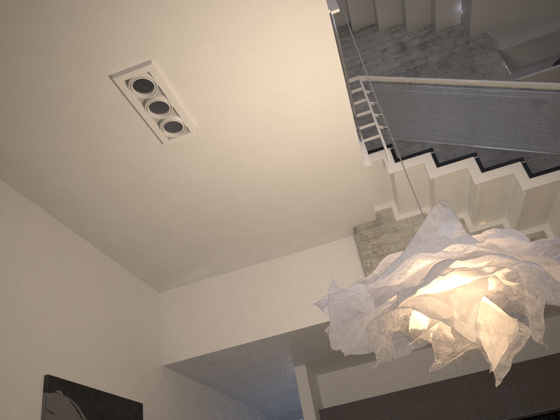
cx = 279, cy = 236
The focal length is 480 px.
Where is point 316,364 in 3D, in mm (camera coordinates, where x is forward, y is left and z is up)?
(5891, -449, -1555)

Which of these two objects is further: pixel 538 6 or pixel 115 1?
pixel 538 6

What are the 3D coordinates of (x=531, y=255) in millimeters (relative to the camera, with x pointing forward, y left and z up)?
(1573, -818, -60)

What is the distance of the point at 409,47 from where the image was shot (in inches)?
225

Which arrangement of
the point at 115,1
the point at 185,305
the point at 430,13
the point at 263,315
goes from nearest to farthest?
1. the point at 115,1
2. the point at 263,315
3. the point at 185,305
4. the point at 430,13

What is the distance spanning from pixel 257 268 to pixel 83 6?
317 cm

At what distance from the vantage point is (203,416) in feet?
18.2

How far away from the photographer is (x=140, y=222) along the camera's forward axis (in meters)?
4.17

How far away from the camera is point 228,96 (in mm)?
3143

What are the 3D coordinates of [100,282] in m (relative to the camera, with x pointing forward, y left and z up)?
(4.29, 1.59, -0.41)

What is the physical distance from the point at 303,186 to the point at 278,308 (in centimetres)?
139

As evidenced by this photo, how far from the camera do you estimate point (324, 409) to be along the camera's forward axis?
227 inches

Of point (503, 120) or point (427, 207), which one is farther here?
point (427, 207)

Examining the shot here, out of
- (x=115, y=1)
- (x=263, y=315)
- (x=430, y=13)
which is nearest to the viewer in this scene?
(x=115, y=1)

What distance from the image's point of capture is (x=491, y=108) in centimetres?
397

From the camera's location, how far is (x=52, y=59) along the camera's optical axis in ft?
8.86

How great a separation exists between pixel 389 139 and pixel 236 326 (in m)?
2.55

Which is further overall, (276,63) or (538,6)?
(538,6)

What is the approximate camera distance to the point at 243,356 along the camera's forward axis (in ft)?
16.9

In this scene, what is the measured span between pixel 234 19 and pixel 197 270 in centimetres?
291

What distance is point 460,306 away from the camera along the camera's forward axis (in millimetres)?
1688

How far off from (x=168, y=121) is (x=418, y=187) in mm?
2335

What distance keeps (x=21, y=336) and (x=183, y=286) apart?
2219mm
